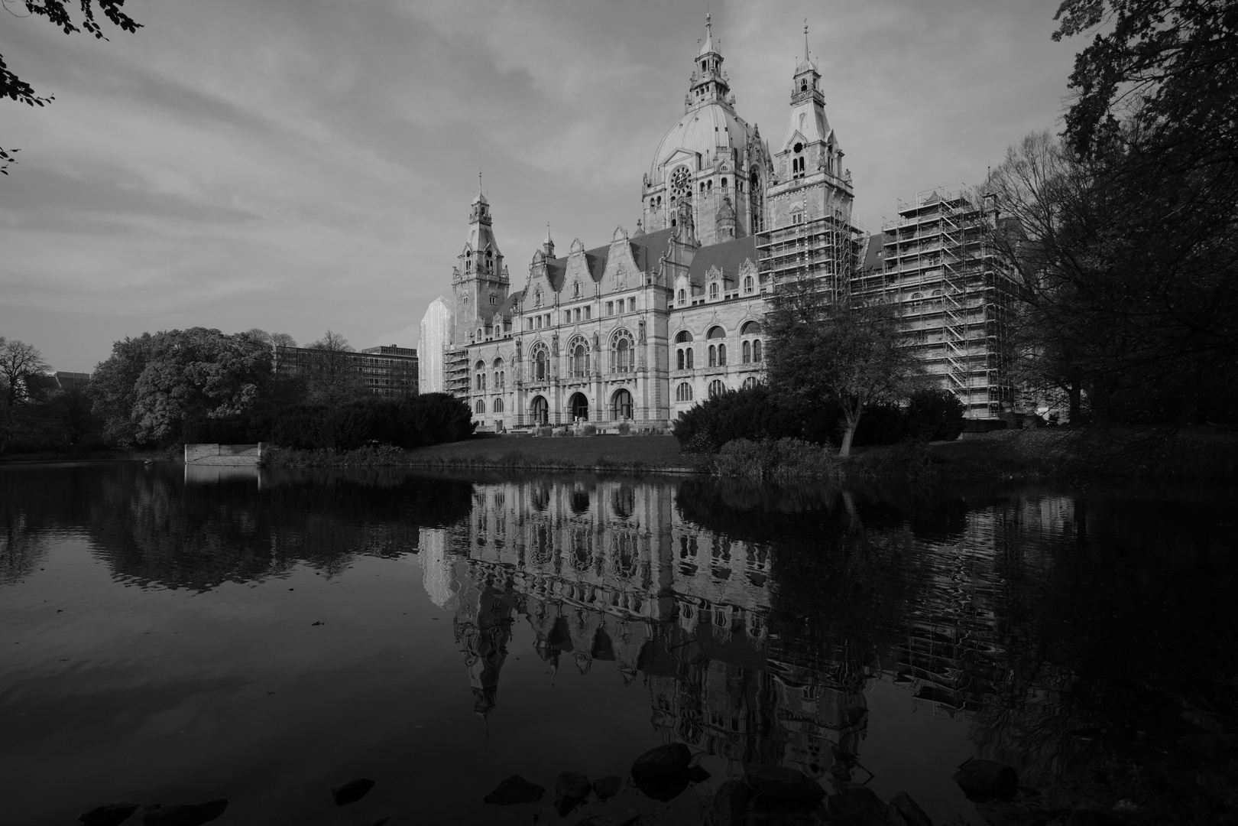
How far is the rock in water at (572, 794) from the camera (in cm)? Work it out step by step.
Opposite edges: (565, 771), (564, 816)
Real span ≈ 30.1 cm
Apparent span = sqrt((565 - 564)^2 + (816 - 771)^2) = 45 px
Focal length ≈ 700 px
Depth = focal length * real span / apparent span = 700 * 30.1 / 45 = 468.2 cm
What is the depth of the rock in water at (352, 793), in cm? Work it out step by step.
Opposite edges: (333, 800), (374, 782)
Real span ≈ 30.8 cm
Apparent span = sqrt((374 - 333)^2 + (800 - 782)^2) = 45 px
Depth = focal length * real span / apparent span = 700 * 30.8 / 45 = 479.1 cm
